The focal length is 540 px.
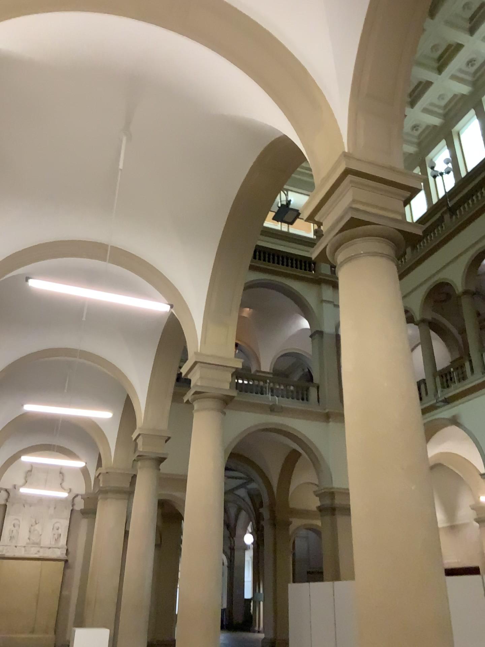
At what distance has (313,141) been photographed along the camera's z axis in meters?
4.59

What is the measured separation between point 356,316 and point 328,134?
168 centimetres

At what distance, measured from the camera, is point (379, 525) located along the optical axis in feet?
10.7

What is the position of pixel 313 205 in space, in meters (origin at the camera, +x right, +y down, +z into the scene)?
(0.59, -0.99, 4.56)

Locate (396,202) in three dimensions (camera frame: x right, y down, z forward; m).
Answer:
(1.24, -0.97, 4.39)

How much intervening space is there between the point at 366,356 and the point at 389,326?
0.99ft

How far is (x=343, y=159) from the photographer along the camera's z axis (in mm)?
4461

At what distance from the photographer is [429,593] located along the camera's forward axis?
120 inches

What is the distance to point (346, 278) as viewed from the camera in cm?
419

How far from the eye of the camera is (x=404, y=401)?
11.9 feet

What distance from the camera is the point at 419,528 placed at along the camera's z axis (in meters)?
3.22

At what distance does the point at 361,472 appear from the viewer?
11.3 feet

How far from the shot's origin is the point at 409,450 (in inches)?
136

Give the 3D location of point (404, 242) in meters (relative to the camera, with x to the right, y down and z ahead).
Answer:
(1.30, -0.64, 4.39)
